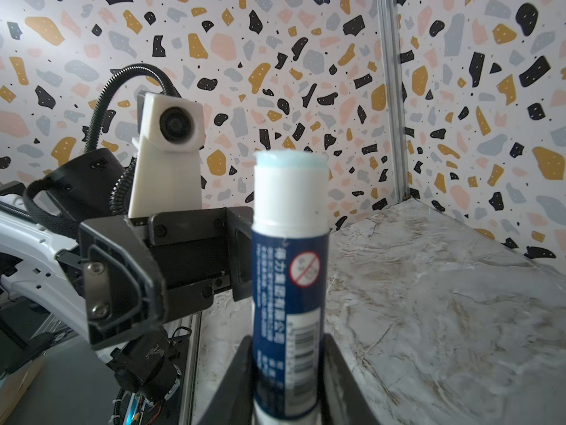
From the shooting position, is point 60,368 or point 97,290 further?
point 60,368

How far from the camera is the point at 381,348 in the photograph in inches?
16.61

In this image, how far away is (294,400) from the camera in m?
0.065

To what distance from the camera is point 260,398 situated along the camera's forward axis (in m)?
0.068

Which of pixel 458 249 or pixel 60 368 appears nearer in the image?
pixel 458 249

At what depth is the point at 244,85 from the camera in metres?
0.617

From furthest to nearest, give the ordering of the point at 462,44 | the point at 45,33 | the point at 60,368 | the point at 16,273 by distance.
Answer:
the point at 60,368 > the point at 45,33 > the point at 462,44 > the point at 16,273

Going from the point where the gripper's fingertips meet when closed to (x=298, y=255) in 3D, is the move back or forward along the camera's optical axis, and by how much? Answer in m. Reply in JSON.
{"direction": "back", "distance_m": 0.032}

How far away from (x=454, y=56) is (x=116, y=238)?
2.193ft

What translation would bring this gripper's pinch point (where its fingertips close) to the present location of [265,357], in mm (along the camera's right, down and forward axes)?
(-6, -11, -27)

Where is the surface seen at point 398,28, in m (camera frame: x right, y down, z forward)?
(0.299, -0.443, 0.604)

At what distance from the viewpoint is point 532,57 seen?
0.377 metres

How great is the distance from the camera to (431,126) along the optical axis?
2.033 feet

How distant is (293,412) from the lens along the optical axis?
0.065 m

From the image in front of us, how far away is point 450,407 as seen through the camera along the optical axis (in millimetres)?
330

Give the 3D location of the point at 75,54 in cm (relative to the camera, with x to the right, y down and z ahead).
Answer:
(-45.1, -32.2, 52.5)

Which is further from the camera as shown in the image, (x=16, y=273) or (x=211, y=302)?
(x=16, y=273)

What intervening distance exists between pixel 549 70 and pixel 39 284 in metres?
0.838

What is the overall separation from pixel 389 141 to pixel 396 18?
11.62 inches

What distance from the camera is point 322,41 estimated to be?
61.3 cm

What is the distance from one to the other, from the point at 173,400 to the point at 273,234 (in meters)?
0.551

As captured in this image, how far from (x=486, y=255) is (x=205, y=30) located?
0.792 meters

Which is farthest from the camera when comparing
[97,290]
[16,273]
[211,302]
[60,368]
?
[60,368]

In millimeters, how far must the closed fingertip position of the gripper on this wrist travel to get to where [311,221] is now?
58

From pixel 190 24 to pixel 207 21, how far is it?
0.126 ft

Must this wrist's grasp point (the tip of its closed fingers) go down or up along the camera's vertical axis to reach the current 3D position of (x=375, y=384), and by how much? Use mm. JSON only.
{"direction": "down", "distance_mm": 208}

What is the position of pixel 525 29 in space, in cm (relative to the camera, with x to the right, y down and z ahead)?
(39.1, -27.5, 37.3)
